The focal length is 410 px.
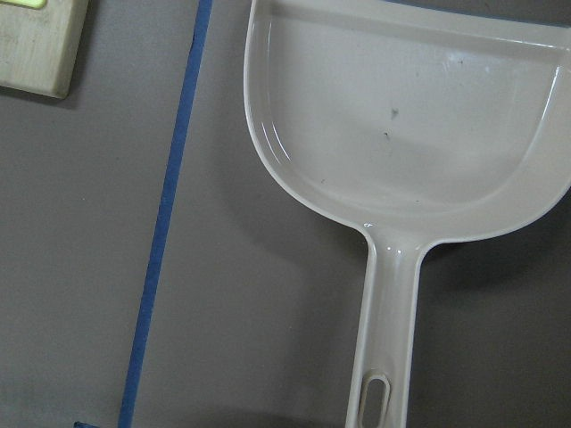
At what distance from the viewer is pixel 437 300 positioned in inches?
11.90

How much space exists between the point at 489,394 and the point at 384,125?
0.211 meters

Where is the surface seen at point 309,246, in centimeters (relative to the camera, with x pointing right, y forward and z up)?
(1.7, 30.5, -2.2)

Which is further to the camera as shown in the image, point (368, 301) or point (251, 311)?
point (251, 311)

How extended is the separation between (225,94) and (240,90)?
12mm

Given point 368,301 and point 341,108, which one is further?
point 341,108

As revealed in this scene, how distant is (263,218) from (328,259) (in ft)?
0.186

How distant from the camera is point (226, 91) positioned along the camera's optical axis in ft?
1.004

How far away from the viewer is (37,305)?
1.030 feet

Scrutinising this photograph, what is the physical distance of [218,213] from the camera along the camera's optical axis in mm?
308

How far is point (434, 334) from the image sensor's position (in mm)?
303

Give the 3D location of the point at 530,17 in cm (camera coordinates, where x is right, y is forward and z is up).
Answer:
(17.6, 29.7, 14.4)

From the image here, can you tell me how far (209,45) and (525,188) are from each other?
0.813 ft

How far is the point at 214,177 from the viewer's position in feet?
1.008

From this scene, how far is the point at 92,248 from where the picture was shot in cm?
31.2

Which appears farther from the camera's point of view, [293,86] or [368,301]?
[293,86]

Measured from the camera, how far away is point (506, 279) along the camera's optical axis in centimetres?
30.0

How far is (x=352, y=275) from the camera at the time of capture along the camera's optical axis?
11.99 inches

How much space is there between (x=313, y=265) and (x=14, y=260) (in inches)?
8.91

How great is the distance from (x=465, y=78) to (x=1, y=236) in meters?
0.364

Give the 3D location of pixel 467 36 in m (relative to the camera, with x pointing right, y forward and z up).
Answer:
(0.130, 0.298, 0.130)
